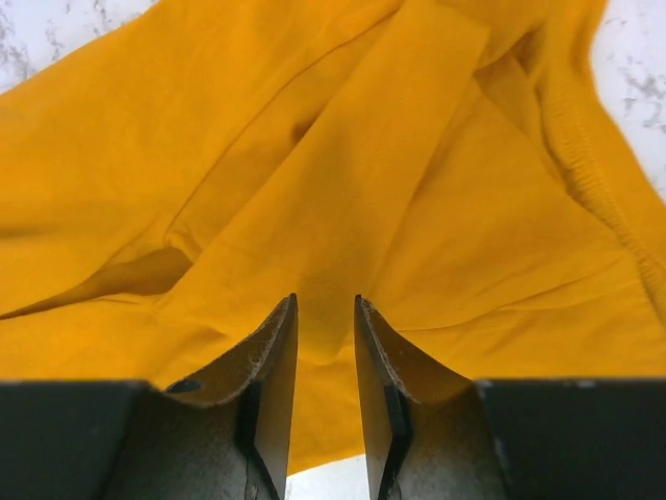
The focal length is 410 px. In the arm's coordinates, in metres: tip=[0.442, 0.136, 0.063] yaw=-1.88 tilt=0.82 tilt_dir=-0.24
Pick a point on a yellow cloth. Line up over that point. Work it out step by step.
Yellow cloth: at (417, 155)
Where the gripper would land: (331, 296)
Gap right in the picture ≈ 0.037 m
Gap up in the picture ≈ 0.059 m
Picture right, in the arm's axes = (cos(yaw), sin(yaw)) = (cos(-1.88), sin(-1.88)) = (-0.304, -0.953)
Picture up, in the arm's axes = (-sin(yaw), cos(yaw)) = (0.953, -0.304)
Move = gap right × picture right + gap up × picture up = 0.037 × (-0.304, -0.953) + 0.059 × (0.953, -0.304) = (0.045, -0.053) m
Goal = tip + move = (0.442, 0.136) + (0.045, -0.053) = (0.487, 0.083) m
Length of the move = √(0.045² + (-0.053)²) = 0.070 m
Lined up already (within 0.02 m)? 0.070 ≥ 0.02, so no
